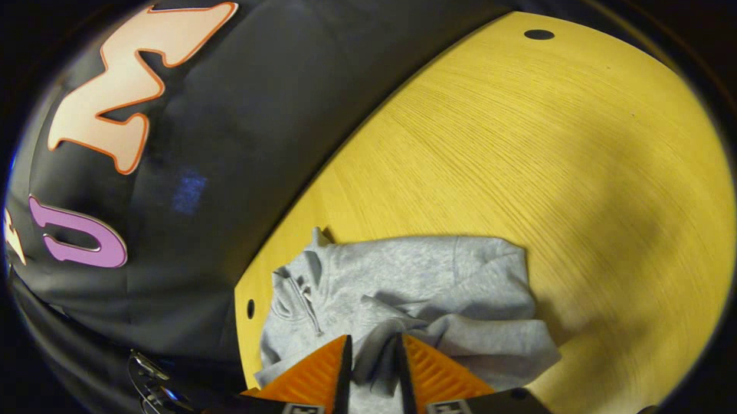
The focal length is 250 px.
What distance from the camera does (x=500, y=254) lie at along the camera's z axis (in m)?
0.175

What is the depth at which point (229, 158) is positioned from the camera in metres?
0.335

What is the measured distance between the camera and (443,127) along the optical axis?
285 millimetres

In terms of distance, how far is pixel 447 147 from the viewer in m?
0.271

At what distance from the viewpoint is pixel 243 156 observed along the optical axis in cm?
35.0

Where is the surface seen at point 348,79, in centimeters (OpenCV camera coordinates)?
(-3.1, -23.1, 33.9)

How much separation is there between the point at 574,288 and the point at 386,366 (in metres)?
0.154

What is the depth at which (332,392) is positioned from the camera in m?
0.066

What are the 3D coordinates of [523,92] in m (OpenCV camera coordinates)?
(0.178, -0.161, 0.216)

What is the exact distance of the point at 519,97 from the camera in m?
0.219

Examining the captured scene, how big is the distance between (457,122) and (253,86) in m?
0.273

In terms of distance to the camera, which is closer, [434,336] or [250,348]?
[434,336]

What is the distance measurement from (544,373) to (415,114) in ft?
1.228

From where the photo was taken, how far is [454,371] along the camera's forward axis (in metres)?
0.077

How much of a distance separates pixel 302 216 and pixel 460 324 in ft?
1.222

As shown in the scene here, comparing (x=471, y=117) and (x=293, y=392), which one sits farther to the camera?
(x=471, y=117)

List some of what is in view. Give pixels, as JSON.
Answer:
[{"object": "sleeve", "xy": [486, 337]}]

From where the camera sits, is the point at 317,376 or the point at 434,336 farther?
the point at 434,336
